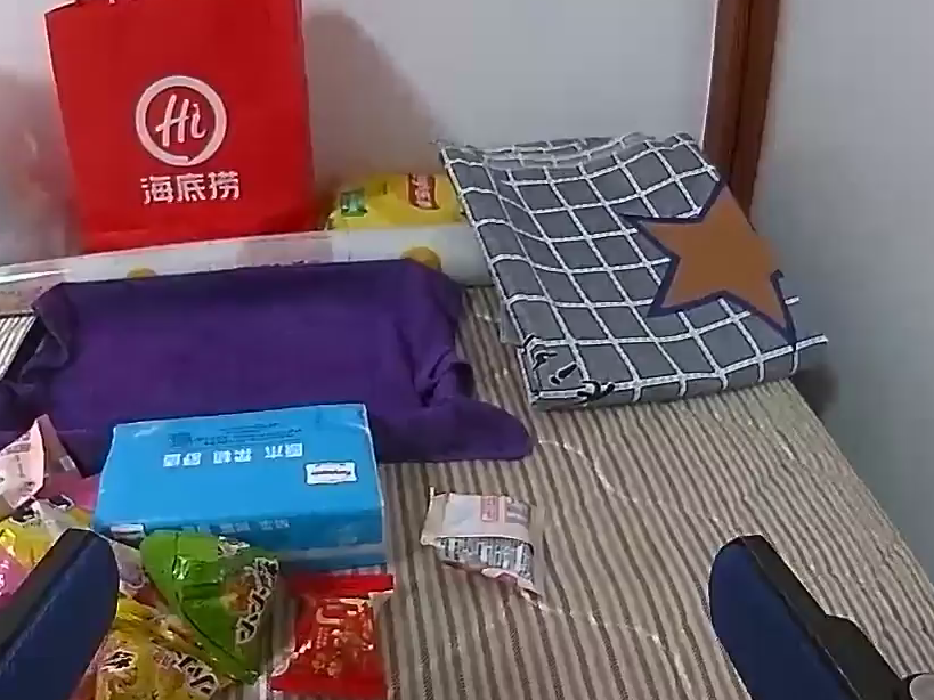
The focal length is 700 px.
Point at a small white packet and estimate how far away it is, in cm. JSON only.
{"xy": [481, 531], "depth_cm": 37.9}
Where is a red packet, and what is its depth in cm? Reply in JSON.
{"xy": [333, 640], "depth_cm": 31.8}
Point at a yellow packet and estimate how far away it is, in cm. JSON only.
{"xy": [139, 685], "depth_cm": 27.7}
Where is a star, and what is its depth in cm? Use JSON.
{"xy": [716, 265], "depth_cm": 57.1}
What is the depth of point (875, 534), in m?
0.385
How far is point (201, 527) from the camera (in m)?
0.339
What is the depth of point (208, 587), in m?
0.296
